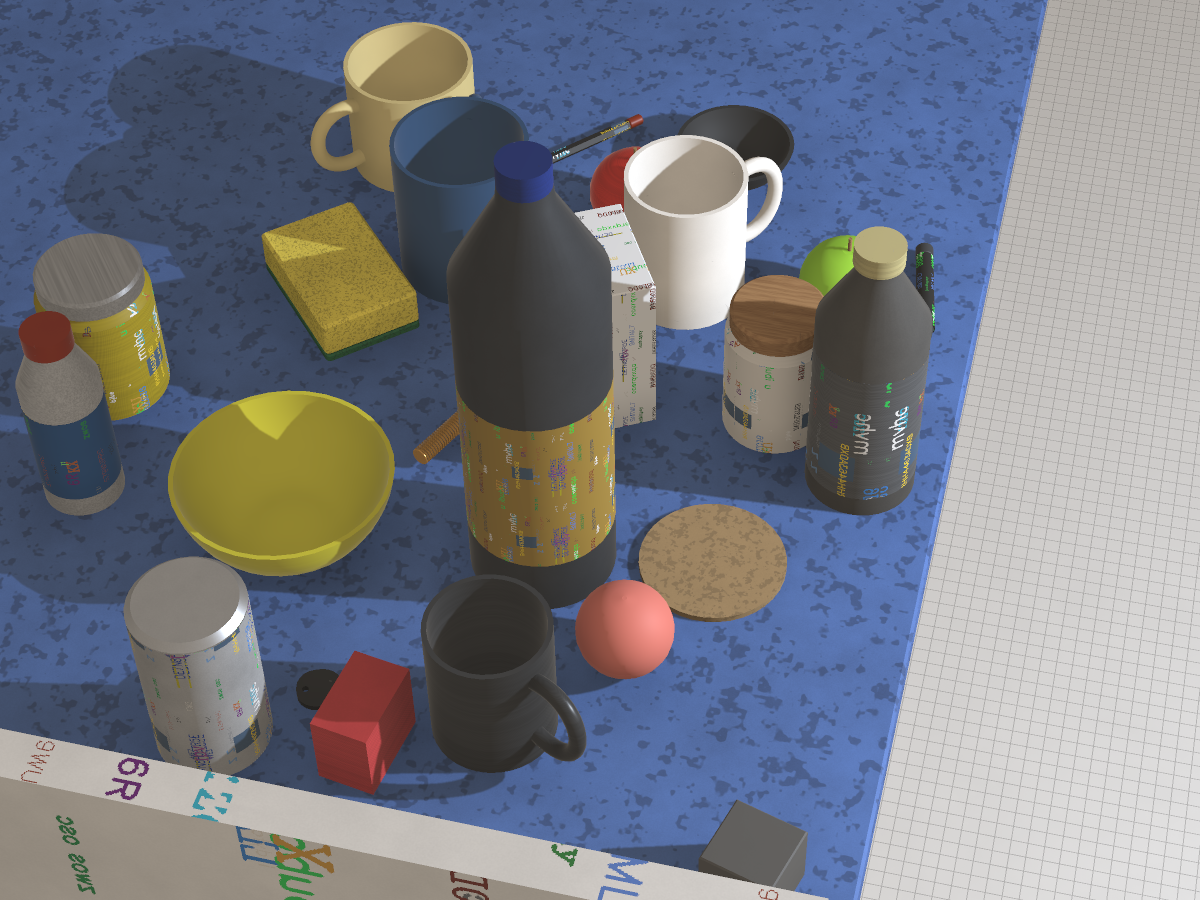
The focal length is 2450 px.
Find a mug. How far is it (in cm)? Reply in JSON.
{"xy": [500, 703], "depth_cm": 132.3}
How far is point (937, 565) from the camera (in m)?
2.409
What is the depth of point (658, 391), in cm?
156.5
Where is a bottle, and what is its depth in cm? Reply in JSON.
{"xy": [535, 385], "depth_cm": 130.6}
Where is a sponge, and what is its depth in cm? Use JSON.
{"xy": [340, 281], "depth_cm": 159.1}
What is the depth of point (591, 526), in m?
1.409
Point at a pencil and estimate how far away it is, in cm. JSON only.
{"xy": [597, 138], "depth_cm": 172.3}
